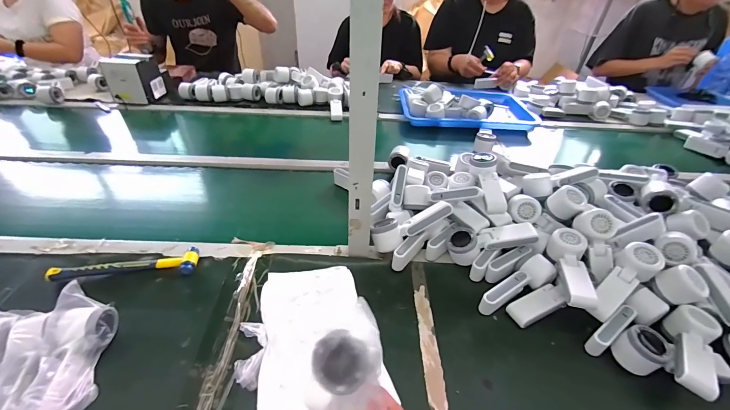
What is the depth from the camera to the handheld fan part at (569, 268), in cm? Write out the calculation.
Edge pixels: (563, 227), (578, 307)
True size across the view: about 14.1 cm
Size in the image = sqrt((578 - 563)^2 + (307 - 227)^2) = 81 px
Focal length: about 340 px
Distance from the camera = focal length * true size / size in the image = 340 * 14.1 / 81 = 59.2 cm
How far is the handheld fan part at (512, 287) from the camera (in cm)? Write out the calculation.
Edge pixels: (478, 309), (555, 267)
True size across the view: about 15.7 cm
Size in the image = sqrt((555 - 478)^2 + (309 - 267)^2) = 88 px
Distance from the camera = focal length * true size / size in the image = 340 * 15.7 / 88 = 60.7 cm
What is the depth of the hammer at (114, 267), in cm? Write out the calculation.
Edge pixels: (45, 279), (199, 256)
True size across the view: about 28.7 cm
Size in the image = sqrt((199 - 45)^2 + (279 - 256)^2) = 156 px
Distance from the camera = focal length * true size / size in the image = 340 * 28.7 / 156 = 62.6 cm
